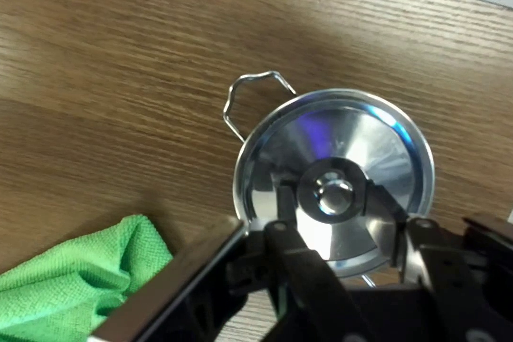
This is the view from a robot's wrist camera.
Report the depth value at the green cloth at (x=45, y=302).
1: 217 millimeters
2: 132 millimeters
3: 49 millimeters
4: 81 millimeters
1
Report the depth value at the small knob at (x=334, y=193).
1: 173 millimeters
2: 101 millimeters
3: 34 millimeters
4: 59 millimeters
1
Report the depth value at the lid at (x=336, y=137).
1: 365 millimeters
2: 178 millimeters
3: 751 millimeters
4: 86 millimeters
2
In the real world, how wide is the small knob at (x=334, y=193)?
1: 30 millimeters
2: 18 millimeters
2
